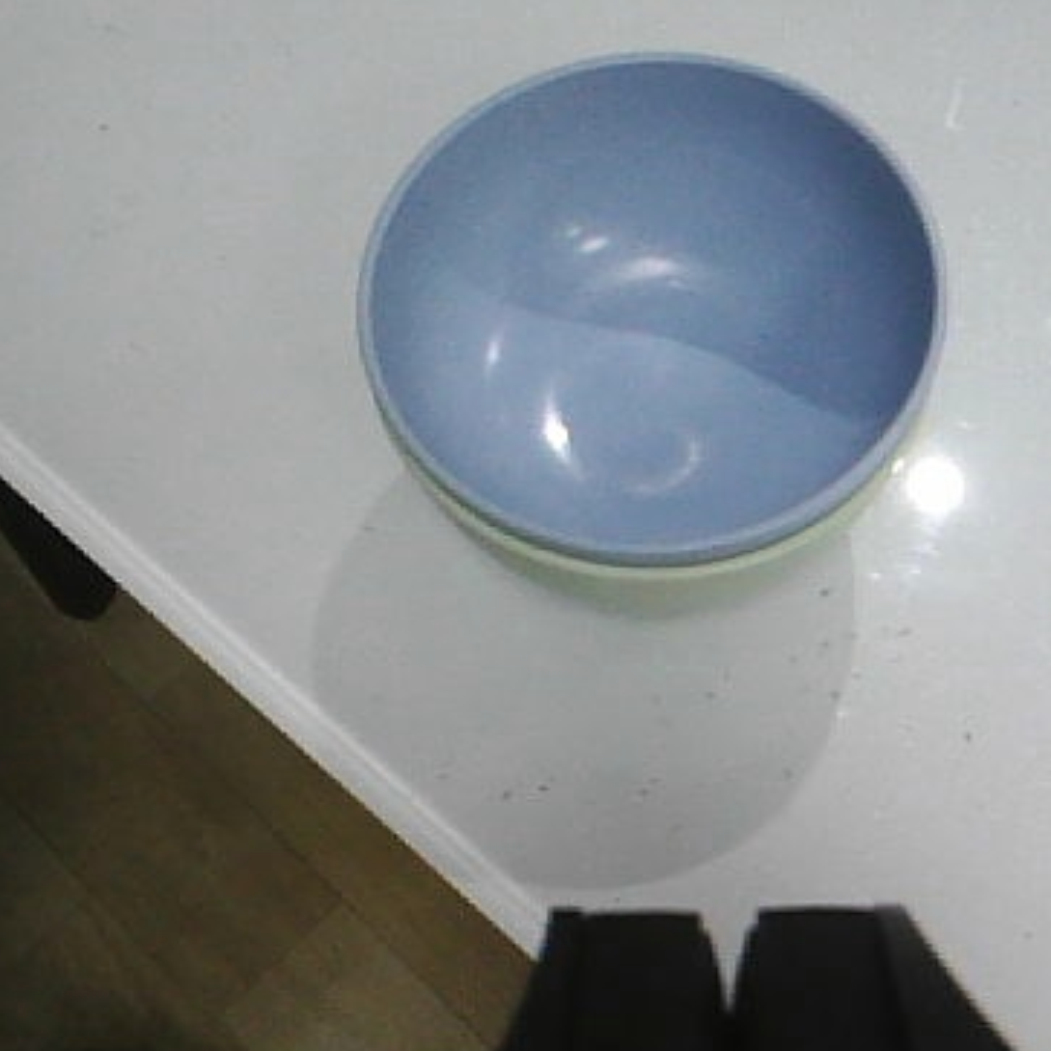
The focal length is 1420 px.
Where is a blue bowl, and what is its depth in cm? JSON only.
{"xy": [649, 311], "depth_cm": 38.7}
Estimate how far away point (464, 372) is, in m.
0.366
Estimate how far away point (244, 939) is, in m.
1.104
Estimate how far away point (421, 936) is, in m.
1.105
